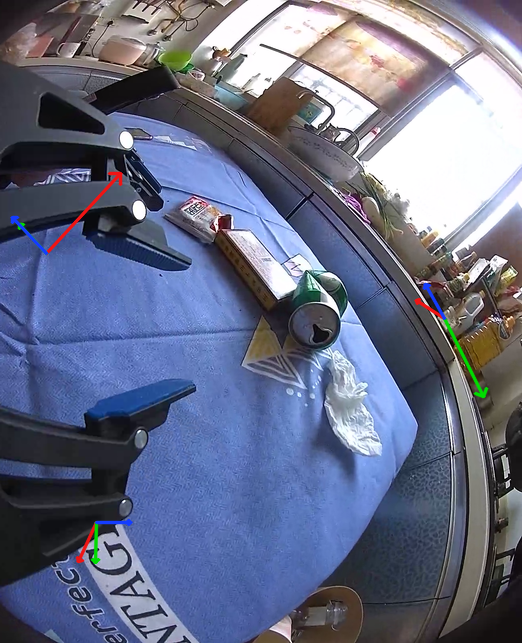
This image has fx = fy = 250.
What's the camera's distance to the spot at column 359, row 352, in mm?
360mm
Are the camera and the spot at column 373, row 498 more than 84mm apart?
yes
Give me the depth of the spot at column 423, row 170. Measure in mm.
893mm
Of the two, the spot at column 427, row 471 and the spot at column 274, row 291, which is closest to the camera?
the spot at column 274, row 291
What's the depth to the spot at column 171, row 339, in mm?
195mm
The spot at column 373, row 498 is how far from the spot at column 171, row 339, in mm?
267mm
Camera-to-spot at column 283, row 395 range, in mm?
219mm
